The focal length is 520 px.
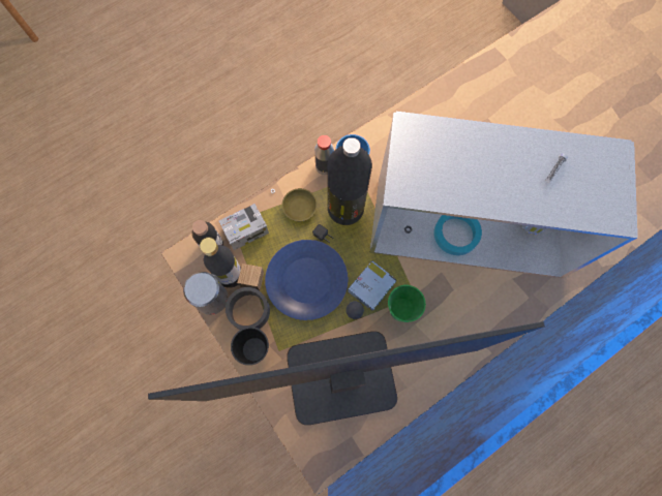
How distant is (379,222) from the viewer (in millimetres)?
1005

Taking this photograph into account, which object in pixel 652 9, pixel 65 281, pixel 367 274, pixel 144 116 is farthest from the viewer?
pixel 144 116

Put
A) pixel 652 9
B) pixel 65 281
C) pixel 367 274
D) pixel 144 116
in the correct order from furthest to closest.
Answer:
pixel 144 116
pixel 65 281
pixel 652 9
pixel 367 274

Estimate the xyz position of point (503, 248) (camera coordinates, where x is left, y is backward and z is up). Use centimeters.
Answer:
(-39.9, -120.2, -0.1)

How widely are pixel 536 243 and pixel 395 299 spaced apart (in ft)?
1.173

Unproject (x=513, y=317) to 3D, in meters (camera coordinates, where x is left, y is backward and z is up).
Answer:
(-0.410, -1.165, -0.157)

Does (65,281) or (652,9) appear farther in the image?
(65,281)

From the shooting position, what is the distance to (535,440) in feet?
5.583

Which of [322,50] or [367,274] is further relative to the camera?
[322,50]

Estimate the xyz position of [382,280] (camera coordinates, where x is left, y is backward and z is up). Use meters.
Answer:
(-0.114, -1.159, -0.073)

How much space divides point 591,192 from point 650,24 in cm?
79.6

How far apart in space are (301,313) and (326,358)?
0.111m

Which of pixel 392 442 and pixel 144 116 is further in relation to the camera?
pixel 144 116

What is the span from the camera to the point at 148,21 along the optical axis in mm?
2171

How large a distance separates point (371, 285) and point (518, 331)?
0.484 metres

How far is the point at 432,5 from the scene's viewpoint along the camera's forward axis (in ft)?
7.231

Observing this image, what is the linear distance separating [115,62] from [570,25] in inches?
66.43

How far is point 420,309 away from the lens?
1.114 meters

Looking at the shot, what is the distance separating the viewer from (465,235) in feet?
3.972

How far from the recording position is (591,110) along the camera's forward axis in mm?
1321

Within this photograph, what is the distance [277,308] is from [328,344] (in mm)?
137

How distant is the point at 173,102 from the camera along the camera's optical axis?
2.059 metres

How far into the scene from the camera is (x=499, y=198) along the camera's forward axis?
92.3 centimetres
